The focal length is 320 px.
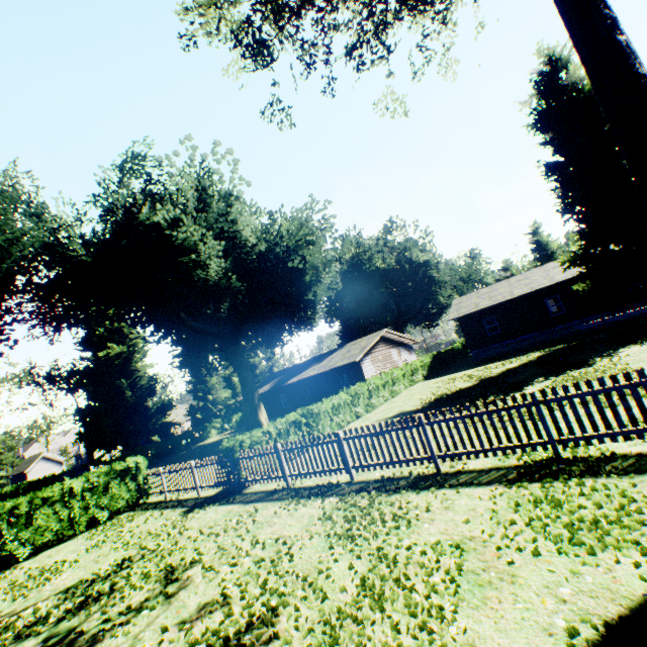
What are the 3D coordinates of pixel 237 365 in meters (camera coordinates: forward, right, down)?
(32.59, -8.71, 4.23)

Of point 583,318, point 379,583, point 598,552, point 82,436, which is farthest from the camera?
point 82,436

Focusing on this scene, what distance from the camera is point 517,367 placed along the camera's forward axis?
19.1 metres

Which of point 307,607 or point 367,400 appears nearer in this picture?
point 307,607

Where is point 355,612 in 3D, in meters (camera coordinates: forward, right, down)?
(4.18, 0.41, 3.73)

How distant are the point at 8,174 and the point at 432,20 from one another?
3841cm

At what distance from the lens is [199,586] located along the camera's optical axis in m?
6.05

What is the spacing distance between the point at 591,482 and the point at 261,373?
171 ft

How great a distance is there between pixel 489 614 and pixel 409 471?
4753mm

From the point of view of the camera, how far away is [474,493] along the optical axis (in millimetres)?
6207

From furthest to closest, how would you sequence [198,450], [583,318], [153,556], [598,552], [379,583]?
1. [198,450]
2. [583,318]
3. [153,556]
4. [379,583]
5. [598,552]

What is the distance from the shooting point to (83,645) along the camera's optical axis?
17.6 ft

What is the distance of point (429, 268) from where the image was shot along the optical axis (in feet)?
153

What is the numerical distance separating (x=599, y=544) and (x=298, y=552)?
15.4 ft

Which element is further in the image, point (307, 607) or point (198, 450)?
point (198, 450)

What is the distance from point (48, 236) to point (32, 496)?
1715 centimetres

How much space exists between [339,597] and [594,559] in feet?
10.6

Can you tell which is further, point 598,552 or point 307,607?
point 307,607

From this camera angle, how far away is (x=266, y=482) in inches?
466

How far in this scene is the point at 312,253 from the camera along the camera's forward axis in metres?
24.8

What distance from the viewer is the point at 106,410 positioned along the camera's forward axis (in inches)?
1663

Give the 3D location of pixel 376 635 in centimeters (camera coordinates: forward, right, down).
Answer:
(372, 61, 359)

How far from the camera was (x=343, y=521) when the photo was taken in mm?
6836
